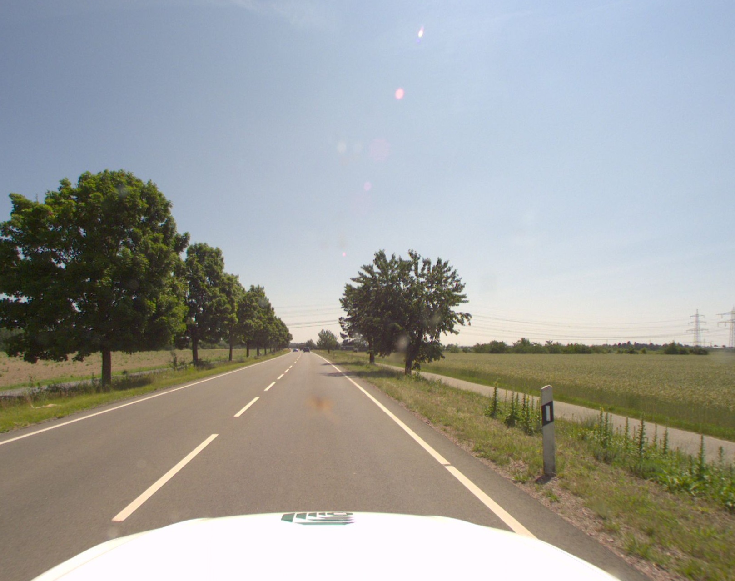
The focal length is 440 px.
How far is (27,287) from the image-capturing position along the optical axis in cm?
1552

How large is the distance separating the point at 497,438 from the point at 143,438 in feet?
19.3

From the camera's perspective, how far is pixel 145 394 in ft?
45.7

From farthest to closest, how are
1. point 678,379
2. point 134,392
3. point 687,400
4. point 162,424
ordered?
point 678,379 > point 687,400 > point 134,392 > point 162,424

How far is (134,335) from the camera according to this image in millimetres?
17110

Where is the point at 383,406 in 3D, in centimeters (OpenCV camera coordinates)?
(37, 292, 1111)

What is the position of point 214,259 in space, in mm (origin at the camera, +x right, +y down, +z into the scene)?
(-12273, -2449, 34258)

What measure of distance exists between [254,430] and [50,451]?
130 inches

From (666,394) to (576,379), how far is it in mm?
5730

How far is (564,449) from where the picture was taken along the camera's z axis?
23.6ft

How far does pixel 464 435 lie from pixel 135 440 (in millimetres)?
5589

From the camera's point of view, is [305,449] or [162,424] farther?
[162,424]

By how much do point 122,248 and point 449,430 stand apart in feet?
52.8

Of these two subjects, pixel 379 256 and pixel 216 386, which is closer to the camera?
pixel 216 386

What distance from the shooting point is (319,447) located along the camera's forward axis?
21.0ft

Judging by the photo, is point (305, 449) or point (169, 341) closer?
point (305, 449)

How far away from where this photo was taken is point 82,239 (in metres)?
16.0

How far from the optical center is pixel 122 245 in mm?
17927

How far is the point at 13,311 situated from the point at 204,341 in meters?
19.7

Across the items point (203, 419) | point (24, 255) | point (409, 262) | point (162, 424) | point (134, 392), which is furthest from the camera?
point (409, 262)

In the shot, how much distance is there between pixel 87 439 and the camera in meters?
6.63

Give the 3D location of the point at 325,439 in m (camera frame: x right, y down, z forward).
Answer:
(-0.71, 2.43, 7.03)

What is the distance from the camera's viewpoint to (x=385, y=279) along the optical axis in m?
25.9
